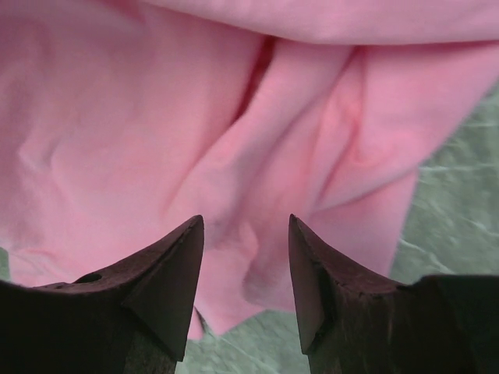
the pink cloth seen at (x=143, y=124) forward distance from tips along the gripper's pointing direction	65 mm
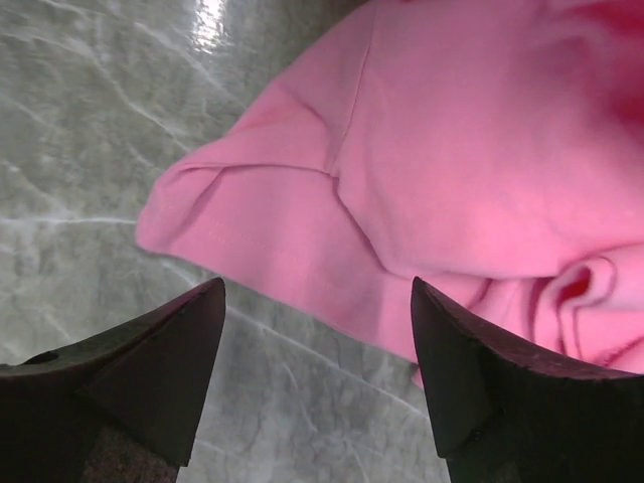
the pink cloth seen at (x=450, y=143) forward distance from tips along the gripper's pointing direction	54 mm
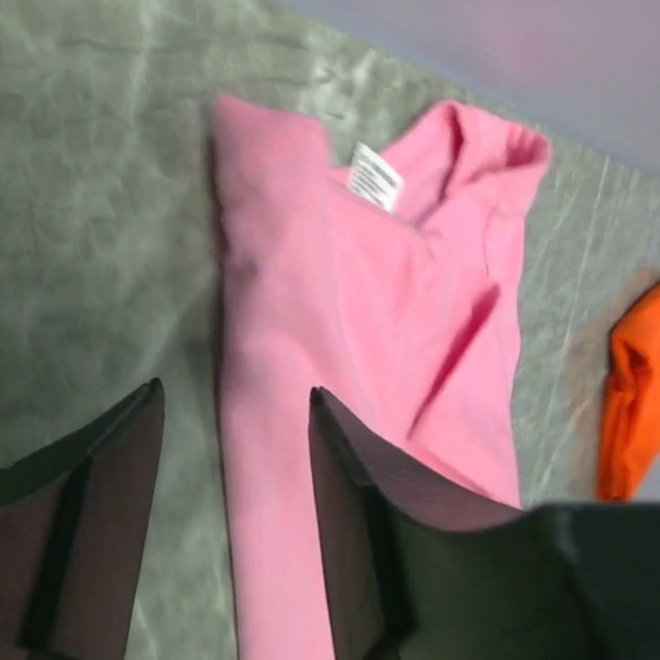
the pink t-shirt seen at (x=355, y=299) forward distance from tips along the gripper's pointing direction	76 mm
